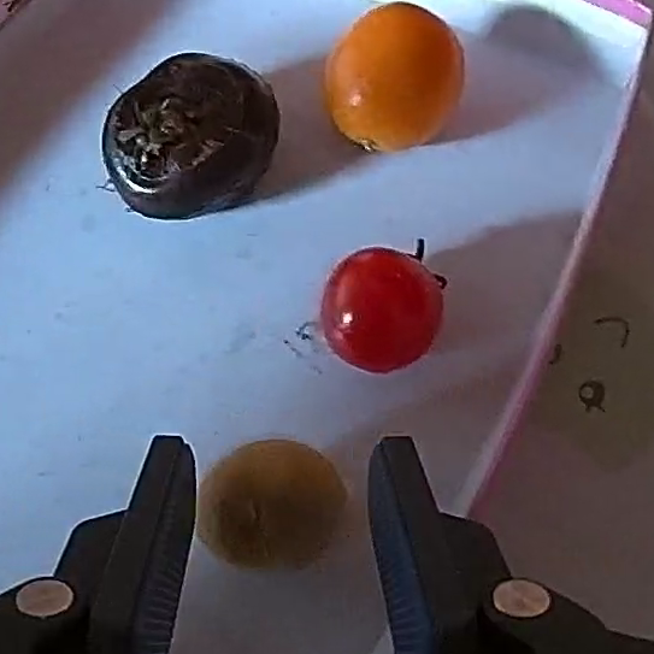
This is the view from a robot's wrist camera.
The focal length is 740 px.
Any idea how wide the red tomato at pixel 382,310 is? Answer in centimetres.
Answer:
Somewhere near 2.6 centimetres.
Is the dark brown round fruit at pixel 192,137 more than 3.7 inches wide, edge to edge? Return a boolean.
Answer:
False
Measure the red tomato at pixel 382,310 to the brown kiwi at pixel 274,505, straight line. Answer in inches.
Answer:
Around 1.7 inches, point to point.
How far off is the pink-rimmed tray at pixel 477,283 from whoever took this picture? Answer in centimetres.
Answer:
About 17.1 centimetres.
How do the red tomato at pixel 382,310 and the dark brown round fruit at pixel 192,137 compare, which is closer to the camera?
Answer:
It's the red tomato.
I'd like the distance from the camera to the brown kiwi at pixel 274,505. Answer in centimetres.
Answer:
Depth: 13.4 centimetres.
